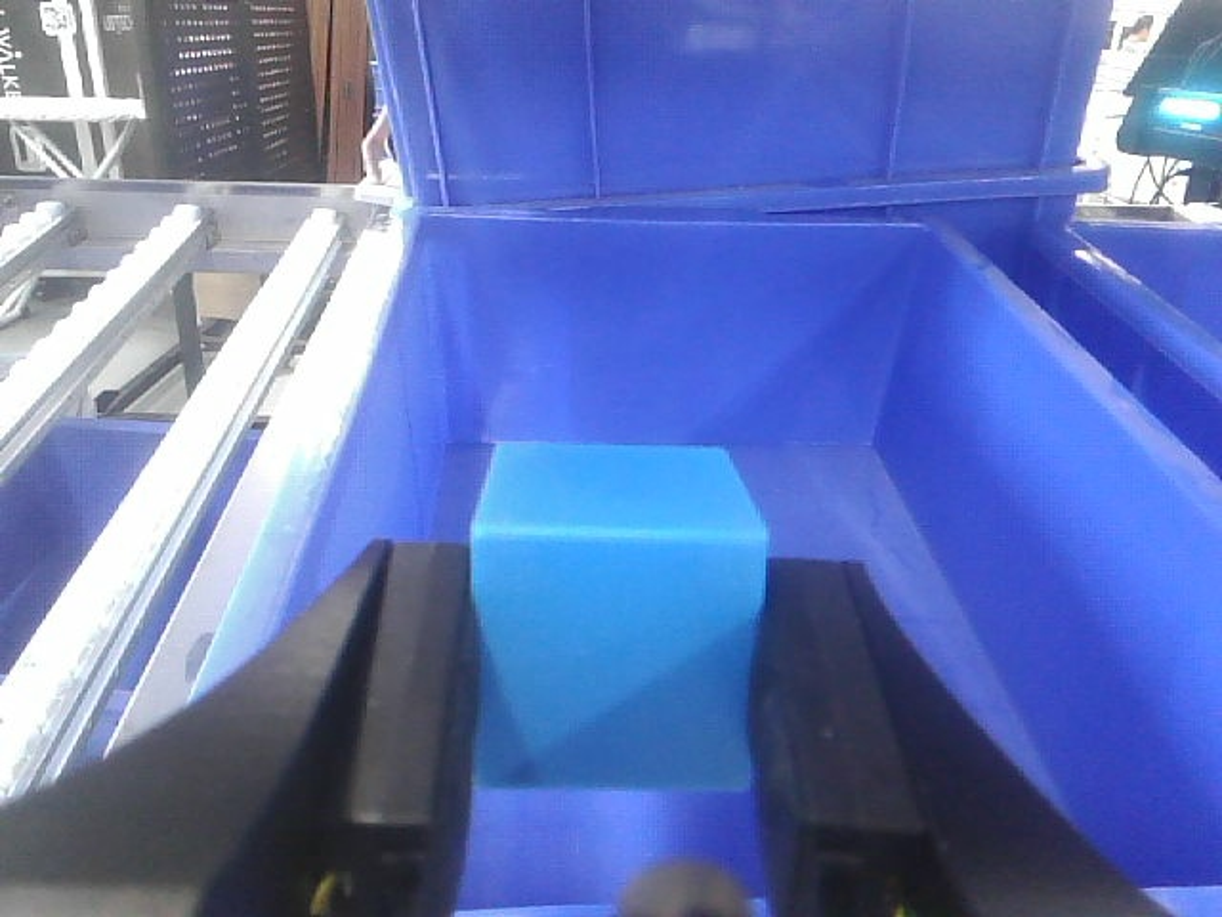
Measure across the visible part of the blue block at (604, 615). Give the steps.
Real size ≈ 3.2 cm
Opposite edges: (480, 613), (755, 619)
Size in the image = √((755 - 480)² + (619 - 613)²) = 275 px
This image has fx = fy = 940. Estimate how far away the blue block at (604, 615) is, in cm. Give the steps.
Distance = focal length · real size / size in the image = 940 · 3.2 / 275 = 10.9 cm
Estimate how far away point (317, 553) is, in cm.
32.4
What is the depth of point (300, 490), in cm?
33.4
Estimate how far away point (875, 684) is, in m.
0.090
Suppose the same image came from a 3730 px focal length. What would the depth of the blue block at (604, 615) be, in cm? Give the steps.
Distance = focal length · real size / size in the image = 3730 · 3.2 / 275 = 43.4 cm
